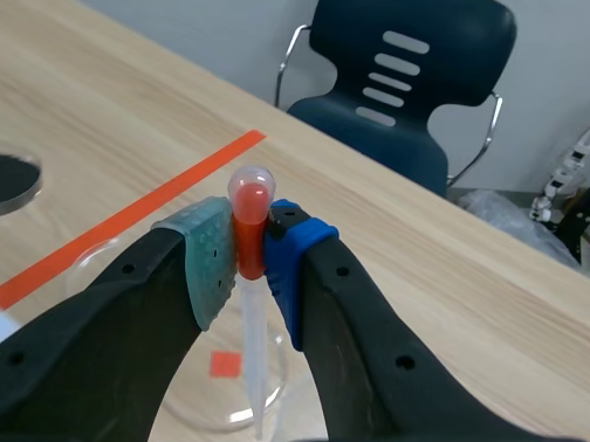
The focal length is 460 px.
> Estimate the camera's range to the red bulb at (251, 200). I need it in inches.
5 in
> The spot at pixel (560, 200) is how far from the camera (inches)?
59 in
> how much further is the spot at pixel (345, 8) than the spot at pixel (77, 125) from the cam
I need it in inches.
21 in
> Which has more distance from the camera: the spot at pixel (153, 130) or the spot at pixel (242, 259)?
The spot at pixel (153, 130)
> So how far away from us is the spot at pixel (287, 250) in this picture (inches)?
4 in
